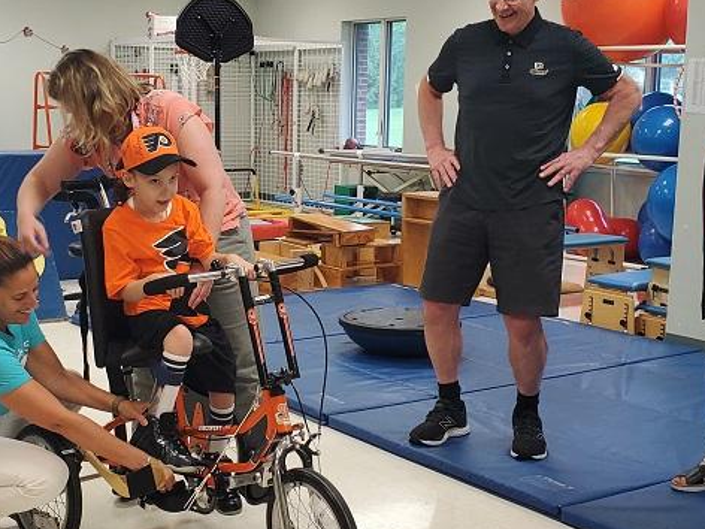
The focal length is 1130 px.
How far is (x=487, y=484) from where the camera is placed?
3648 mm

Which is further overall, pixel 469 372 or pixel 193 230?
pixel 469 372

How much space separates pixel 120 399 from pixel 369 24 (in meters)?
11.4

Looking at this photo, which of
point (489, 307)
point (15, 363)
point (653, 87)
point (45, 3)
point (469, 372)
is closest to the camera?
point (15, 363)

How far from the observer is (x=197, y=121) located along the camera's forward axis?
310cm

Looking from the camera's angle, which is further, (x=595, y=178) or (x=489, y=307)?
(x=595, y=178)

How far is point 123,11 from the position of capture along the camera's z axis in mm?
14179

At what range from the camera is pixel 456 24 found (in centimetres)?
1216

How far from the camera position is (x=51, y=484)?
9.20 ft

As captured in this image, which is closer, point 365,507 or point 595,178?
point 365,507

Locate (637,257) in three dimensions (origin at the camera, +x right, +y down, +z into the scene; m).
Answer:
(2.35, -0.06, 9.46)

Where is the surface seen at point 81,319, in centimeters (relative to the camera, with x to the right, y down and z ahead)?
(-77, 16, 317)

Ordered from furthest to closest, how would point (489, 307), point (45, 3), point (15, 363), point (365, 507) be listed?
1. point (45, 3)
2. point (489, 307)
3. point (365, 507)
4. point (15, 363)

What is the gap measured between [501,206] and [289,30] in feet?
37.9

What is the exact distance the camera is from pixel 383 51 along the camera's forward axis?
44.6ft

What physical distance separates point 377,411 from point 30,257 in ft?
6.33

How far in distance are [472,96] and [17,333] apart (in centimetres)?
171

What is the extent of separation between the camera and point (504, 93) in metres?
3.71

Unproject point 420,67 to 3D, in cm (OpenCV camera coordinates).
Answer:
(76, -221, 1268)

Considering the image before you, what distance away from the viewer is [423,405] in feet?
14.8

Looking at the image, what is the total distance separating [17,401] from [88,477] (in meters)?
0.47

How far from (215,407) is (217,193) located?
59 cm

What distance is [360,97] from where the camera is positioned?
1398cm
